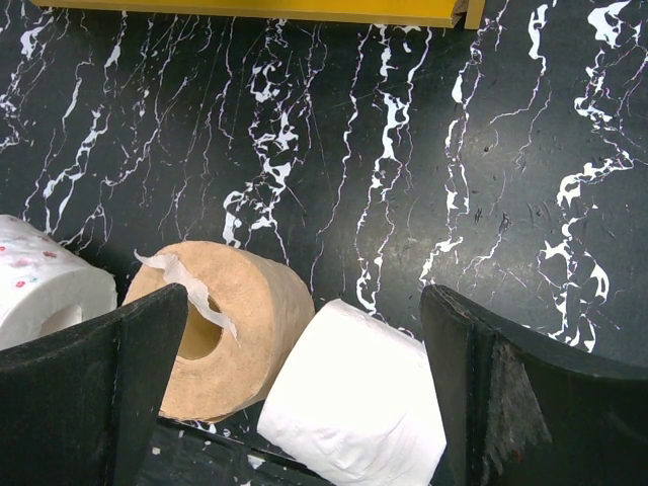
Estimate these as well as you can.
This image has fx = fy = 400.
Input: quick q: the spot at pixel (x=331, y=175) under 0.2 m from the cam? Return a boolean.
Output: false
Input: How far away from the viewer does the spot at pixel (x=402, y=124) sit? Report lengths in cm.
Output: I'd say 35.2 cm.
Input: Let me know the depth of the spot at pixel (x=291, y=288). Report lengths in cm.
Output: It's about 28.8 cm away.
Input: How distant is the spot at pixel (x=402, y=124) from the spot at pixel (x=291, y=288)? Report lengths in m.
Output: Estimated: 0.178 m.
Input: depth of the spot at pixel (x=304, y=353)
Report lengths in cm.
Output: About 23.7 cm from the camera.
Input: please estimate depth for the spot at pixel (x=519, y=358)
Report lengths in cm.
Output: Somewhere near 7.8 cm.
